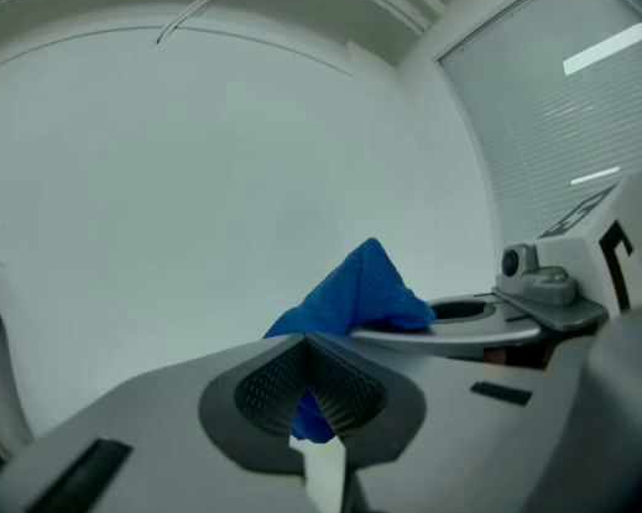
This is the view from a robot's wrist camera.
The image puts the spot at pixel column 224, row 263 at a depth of 41.3 centimetres.
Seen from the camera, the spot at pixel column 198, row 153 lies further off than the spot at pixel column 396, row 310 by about 30.2 centimetres.
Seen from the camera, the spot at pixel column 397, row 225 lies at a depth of 69.1 centimetres.
